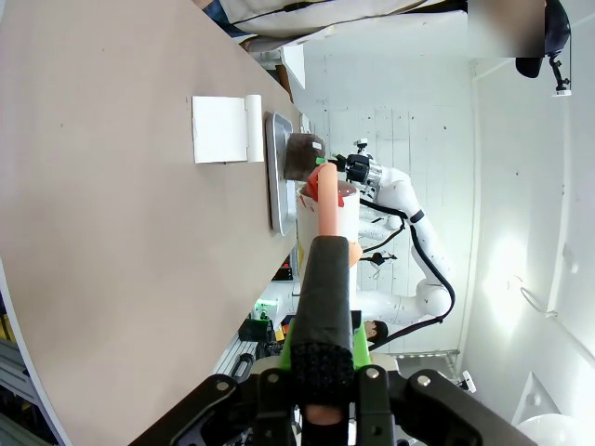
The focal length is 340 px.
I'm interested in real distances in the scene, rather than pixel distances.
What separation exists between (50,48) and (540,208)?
9.457 feet

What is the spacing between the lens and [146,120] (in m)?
0.35

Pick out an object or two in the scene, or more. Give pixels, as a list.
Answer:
- pinkish rod (325, 190)

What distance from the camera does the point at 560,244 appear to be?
188.9 centimetres

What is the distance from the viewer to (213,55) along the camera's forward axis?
53.2cm

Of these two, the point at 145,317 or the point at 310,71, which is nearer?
the point at 145,317

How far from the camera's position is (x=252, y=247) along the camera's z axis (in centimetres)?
77.0

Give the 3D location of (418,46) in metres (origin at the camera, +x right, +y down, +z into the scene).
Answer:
(1.295, -1.932, 3.094)

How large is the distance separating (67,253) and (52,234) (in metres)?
0.02

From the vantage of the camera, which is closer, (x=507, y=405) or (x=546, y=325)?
(x=546, y=325)

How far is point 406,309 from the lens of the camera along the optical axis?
3.678 feet

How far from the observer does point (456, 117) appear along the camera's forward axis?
134.48 inches

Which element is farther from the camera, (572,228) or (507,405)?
(507,405)

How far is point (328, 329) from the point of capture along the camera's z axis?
0.357ft

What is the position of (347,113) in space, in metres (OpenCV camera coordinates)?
(0.569, -1.306, 3.696)

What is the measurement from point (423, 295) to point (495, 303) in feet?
8.26

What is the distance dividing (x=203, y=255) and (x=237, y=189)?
8.00 inches

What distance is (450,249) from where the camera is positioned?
371.2 cm
